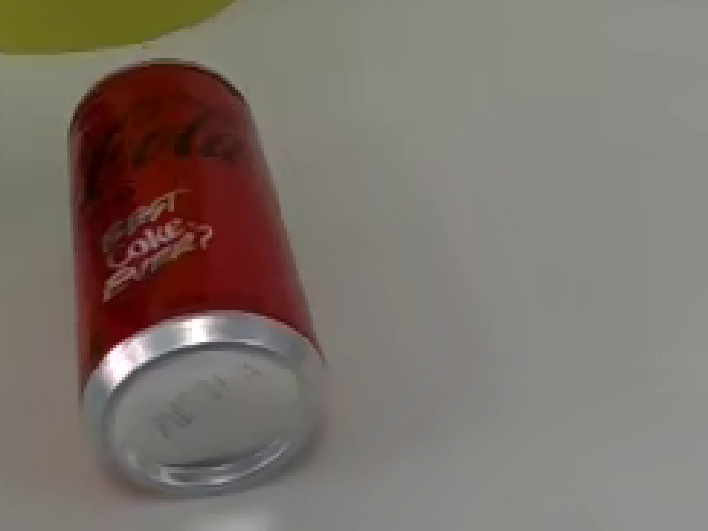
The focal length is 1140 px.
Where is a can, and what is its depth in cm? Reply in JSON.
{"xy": [195, 335], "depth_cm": 22.7}
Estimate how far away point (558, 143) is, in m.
0.364
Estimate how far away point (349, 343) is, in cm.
29.4
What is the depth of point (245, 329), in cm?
22.9
